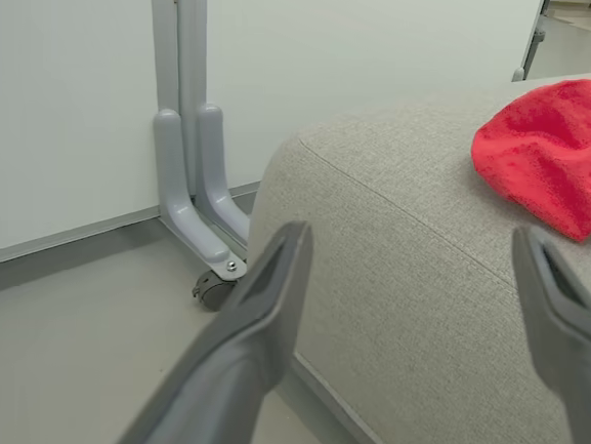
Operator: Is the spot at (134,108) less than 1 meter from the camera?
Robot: yes
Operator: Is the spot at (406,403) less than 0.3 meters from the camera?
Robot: no
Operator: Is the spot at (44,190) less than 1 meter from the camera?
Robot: yes
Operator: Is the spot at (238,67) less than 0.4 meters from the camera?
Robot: no
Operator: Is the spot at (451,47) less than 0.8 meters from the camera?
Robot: no
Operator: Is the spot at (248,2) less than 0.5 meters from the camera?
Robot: no
